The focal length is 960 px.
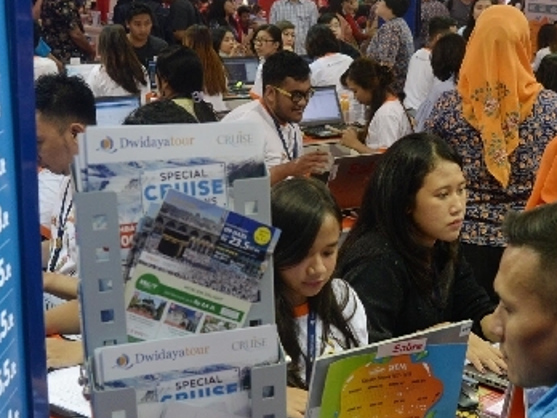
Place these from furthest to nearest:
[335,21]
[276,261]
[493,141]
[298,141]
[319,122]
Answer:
1. [335,21]
2. [319,122]
3. [298,141]
4. [493,141]
5. [276,261]

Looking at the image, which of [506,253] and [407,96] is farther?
[407,96]

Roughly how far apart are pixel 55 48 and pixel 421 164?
6091mm

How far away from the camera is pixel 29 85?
4.41 feet

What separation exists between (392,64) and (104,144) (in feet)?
23.8

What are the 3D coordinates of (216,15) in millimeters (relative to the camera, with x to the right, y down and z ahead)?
(-656, -2099, 10540)

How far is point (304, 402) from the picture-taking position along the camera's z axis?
7.51 feet

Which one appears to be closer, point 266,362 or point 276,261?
point 266,362

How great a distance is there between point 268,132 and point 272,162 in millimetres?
161

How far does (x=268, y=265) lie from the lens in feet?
5.02

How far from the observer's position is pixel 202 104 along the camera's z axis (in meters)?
5.33

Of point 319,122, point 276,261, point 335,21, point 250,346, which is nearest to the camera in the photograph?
point 250,346

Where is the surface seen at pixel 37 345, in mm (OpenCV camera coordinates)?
(-348, 198, 1430)

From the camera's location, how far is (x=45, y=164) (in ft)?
12.4

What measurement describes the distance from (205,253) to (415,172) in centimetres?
149

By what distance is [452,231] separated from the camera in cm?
292

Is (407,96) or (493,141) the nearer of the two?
(493,141)

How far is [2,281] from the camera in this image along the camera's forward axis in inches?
51.3

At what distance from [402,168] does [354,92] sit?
3709mm

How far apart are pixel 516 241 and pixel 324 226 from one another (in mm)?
795

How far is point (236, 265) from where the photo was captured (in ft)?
4.94

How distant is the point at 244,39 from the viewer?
11.2 m

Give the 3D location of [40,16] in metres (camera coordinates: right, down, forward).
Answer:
(-1.98, -1.61, 8.29)
